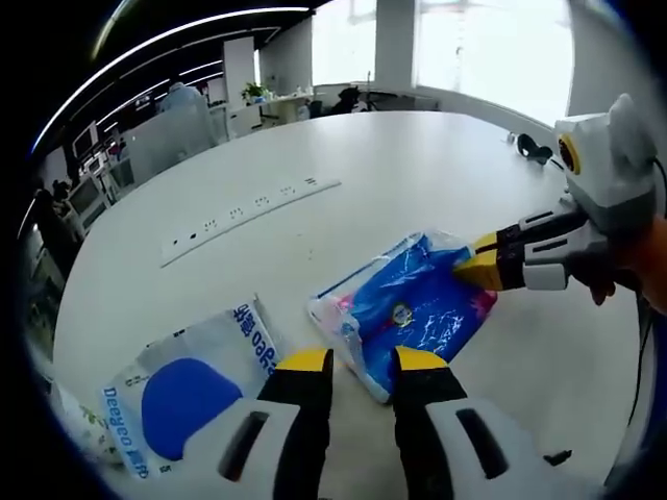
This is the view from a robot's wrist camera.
the point at x=483, y=327 camera depth: 0.159 m
far object the point at x=287, y=140 vs the point at x=507, y=253: The point at x=287, y=140
measured distance the point at x=483, y=327 to the point at x=294, y=98: 3.251 m
nearest pick (the point at x=438, y=104, the point at x=322, y=330): The point at x=322, y=330
